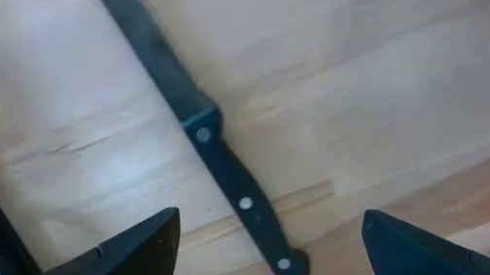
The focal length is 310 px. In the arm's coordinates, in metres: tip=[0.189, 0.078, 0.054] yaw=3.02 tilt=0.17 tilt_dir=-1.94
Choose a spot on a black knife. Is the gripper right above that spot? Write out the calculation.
Black knife: pixel (242, 195)
Where the gripper would land: (259, 193)
Error right in the image: about -0.009 m
Error up in the image: about -0.001 m
Image right, in the arm's axes = (cos(yaw), sin(yaw)) = (cos(3.02), sin(3.02)) = (-0.993, 0.121)
Image up, in the arm's axes = (-sin(yaw), cos(yaw)) = (-0.121, -0.993)
Move = error right * image right + error up * image up = -0.009 * (-0.993, 0.121) + (-0.001) * (-0.121, -0.993) = (0.009, 0.000) m
Target = tip + move = (0.189, 0.078) + (0.009, 0.000) = (0.198, 0.078) m
Distance to move = sqrt(0.009^2 + 0.000^2) = 0.009 m
Lined up (within 0.02 m)? 0.009 < 0.02, so yes
